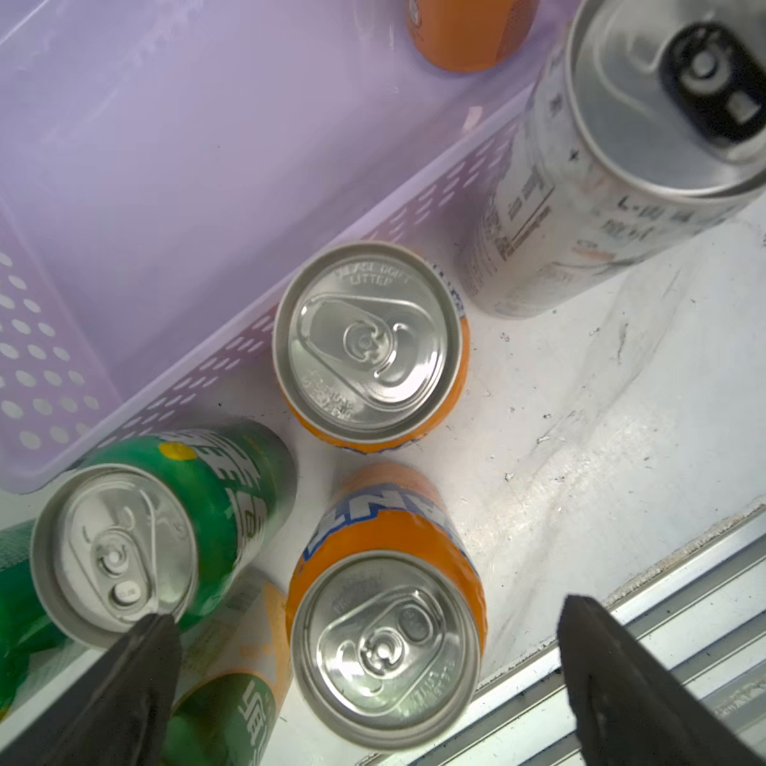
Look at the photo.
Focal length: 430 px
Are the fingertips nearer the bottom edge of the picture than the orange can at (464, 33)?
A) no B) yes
B
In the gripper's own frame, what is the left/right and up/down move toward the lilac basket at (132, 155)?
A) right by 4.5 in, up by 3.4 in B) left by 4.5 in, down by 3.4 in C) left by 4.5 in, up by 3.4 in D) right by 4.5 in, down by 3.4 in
C
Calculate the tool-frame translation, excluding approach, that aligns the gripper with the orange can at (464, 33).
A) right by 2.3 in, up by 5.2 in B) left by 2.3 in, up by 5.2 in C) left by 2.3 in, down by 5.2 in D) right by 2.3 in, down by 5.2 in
A
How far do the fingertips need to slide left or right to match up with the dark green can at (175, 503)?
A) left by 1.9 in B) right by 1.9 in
A
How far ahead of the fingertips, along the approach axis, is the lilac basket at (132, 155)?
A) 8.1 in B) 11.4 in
A
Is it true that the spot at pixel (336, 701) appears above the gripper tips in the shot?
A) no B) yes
A
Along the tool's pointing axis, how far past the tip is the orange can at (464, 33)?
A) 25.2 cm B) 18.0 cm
B
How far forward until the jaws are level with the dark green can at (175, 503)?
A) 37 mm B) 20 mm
A
